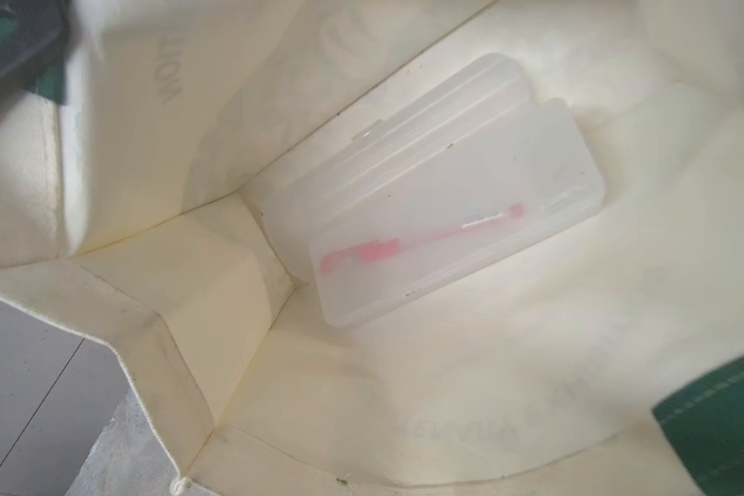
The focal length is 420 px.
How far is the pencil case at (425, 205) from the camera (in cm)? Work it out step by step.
Physical size ≈ 19.3 cm
Edge pixels: (314, 276), (571, 114)
Size in pixels = √((571 − 314)² + (276 − 114)²) = 304 px
Distance from the camera = focal length × physical size ÷ size in pixels = 420 × 19.3 ÷ 304 = 26.7 cm
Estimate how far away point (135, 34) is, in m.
0.159
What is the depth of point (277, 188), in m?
0.330
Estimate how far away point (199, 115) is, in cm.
22.3
